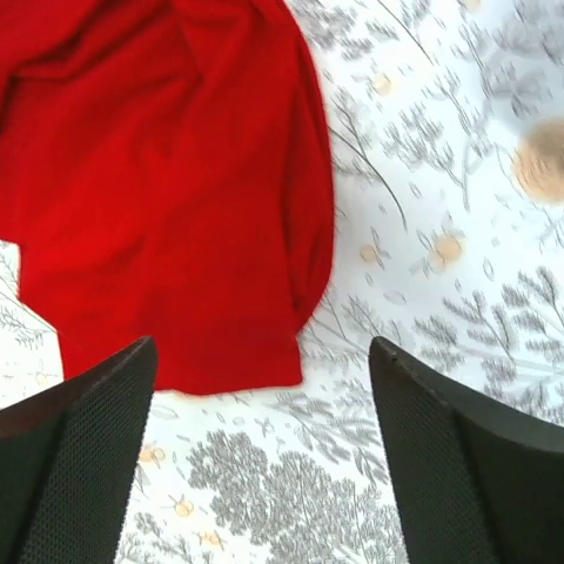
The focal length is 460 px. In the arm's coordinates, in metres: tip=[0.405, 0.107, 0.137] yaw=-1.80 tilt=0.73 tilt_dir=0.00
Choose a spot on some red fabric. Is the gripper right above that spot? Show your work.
Red fabric: at (139, 141)
Where the gripper would land: (302, 293)
Gap right in the image ≈ -0.087 m
Gap up in the image ≈ 0.080 m
Image right, in the arm's axes = (cos(yaw), sin(yaw)) = (cos(-1.80), sin(-1.80)) = (-0.227, -0.974)
Image up, in the arm's axes = (-sin(yaw), cos(yaw)) = (0.974, -0.227)
Move = gap right * image right + gap up * image up = -0.087 * (-0.227, -0.974) + 0.080 * (0.974, -0.227) = (0.098, 0.067) m
New position = tip + move = (0.405, 0.107) + (0.098, 0.067) = (0.503, 0.174) m
Length of the move = sqrt(0.098^2 + 0.067^2) = 0.119 m
Lined up (within 0.02 m)? 0.119 >= 0.02, so no
